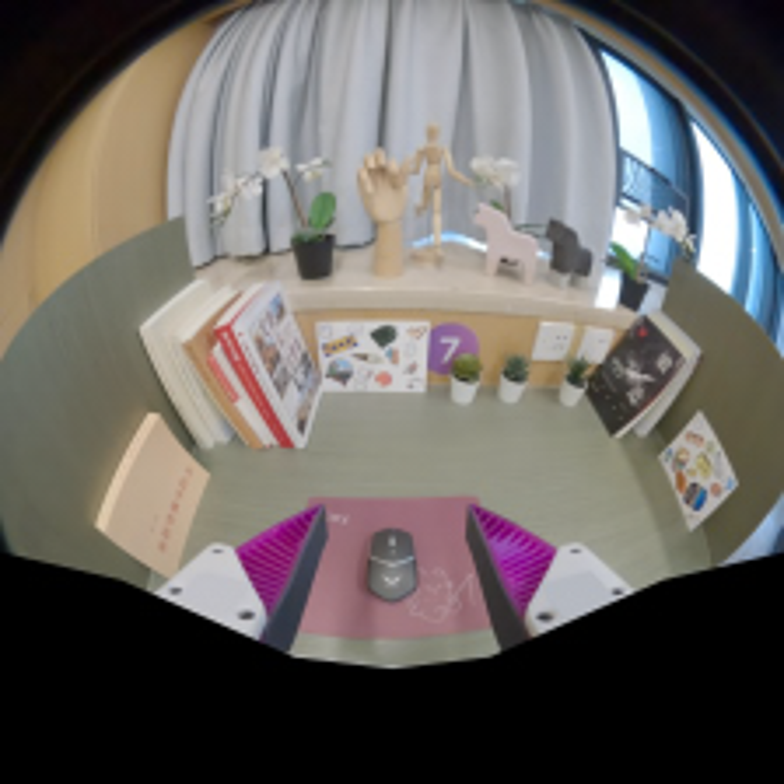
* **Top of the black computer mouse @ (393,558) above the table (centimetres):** 4.1
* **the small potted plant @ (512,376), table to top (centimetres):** 9.6
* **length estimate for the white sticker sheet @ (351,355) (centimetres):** 20.7
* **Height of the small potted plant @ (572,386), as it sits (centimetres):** 9.5
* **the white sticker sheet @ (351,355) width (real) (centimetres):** 13.7
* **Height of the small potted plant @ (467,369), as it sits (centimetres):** 9.4
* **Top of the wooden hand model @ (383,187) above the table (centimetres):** 44.2
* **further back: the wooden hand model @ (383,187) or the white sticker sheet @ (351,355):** white sticker sheet
